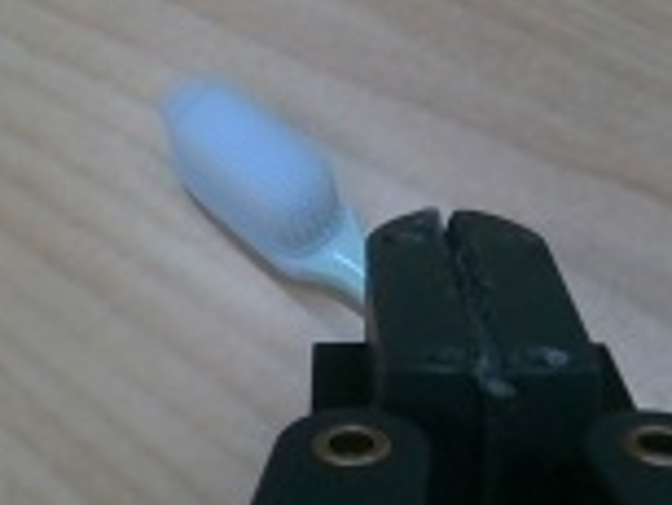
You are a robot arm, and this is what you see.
Need depth of the point at (173, 463) from the camera.
4.6 inches
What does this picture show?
It shows a closed black gripper over a wood-grain surface, with a light-coloured brush lying partly behind it.
distance from camera to the toothbrush located at (265, 191)?
4.8 inches
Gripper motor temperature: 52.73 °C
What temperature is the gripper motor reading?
52.73 °C
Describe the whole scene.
A black gripper with its jaws together reaches in from the bottom right, with brass-coloured rings visible on its base. Beyond it, a brush with a rounded head of light blue bristles and a pale green neck rests on a light wood-grain surface. The picture is somewhat blurry, and nothing else is on the visible part of the surface.
Depth of the point at (292, 261) from the viewer?
4.8 inches
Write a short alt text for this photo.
A brush with pale blue bristles lies on a wood-grain surface beside a black gripper.
